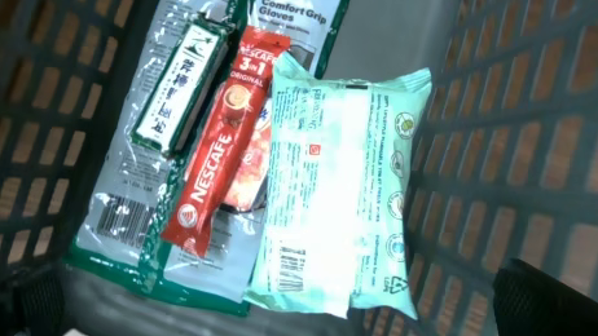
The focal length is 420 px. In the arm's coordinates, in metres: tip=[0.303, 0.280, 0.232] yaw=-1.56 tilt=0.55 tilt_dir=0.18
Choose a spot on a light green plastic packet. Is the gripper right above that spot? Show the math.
Light green plastic packet: at (329, 268)
Spot straight below the gripper: (300, 226)
Offset right in the picture: about 0.013 m
Offset up in the picture: about -0.018 m
Picture right, in the arm's axes = (cos(yaw), sin(yaw)) = (cos(-1.56), sin(-1.56)) = (0.011, -1.000)
Picture up, in the arm's axes = (-sin(yaw), cos(yaw)) = (1.000, 0.011)
Move = offset right * picture right + offset up * picture up = 0.013 * (0.011, -1.000) + (-0.018) * (1.000, 0.011) = (-0.018, -0.013) m
Target = tip + move = (0.303, 0.280) + (-0.018, -0.013) = (0.285, 0.267) m
Length of the move = sqrt((-0.018)^2 + (-0.013)^2) = 0.022 m
Lined up (within 0.02 m)? 0.022 >= 0.02, so no
